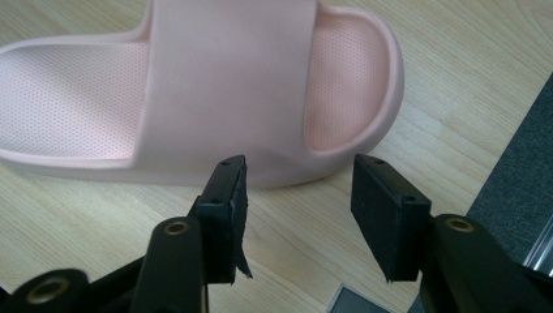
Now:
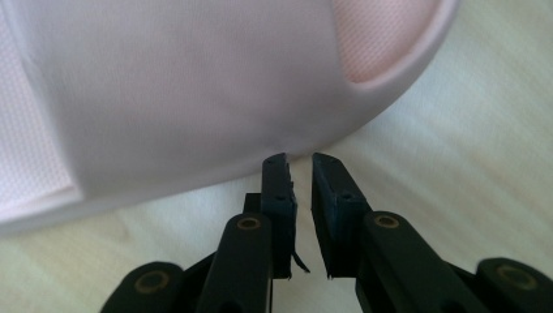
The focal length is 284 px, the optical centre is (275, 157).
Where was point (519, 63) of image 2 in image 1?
[415, 28]
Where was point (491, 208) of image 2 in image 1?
[415, 124]
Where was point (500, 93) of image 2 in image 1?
[406, 48]
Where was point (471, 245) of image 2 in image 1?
[406, 152]
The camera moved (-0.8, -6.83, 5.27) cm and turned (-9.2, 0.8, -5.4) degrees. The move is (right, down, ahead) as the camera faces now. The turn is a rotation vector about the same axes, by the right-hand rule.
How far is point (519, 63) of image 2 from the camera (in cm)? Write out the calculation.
Same point in image 1: (415, 28)
Lens distortion: small
Corrected for the turn = (415, 28) rotated by (9.2, -0.8, 5.4) degrees = (437, -15)
Shift in x = 437 − 519 = -82 px
Pixels from centre = 437 − 275 = 162 px
Depth = (focal length × move right − pixels from centre × move ahead) / shift = (284 × (-0.8) − 162 × 5.27) / (-82) = (-227.2 − 853.74) / (-82) = -1080.94 / (-82) = 13.2 cm
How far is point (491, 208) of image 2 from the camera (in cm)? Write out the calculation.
Same point in image 1: (415, 124)
Lens distortion: small
Corrected for the turn = (415, 124) rotated by (9.2, -0.8, 5.4) degrees = (419, 91)
Shift in y = 91 − 208 = -117 px
Pixels from centre = 91 − 157 = -66 px
Depth = (focal length × move down − pixels from centre × move ahead) / shift = (284 × (-6.83) − (-66) × 5.27) / (-117) = (-1939.72 − (-347.82)) / (-117) = -1591.9 / (-117) = 13.6 cm
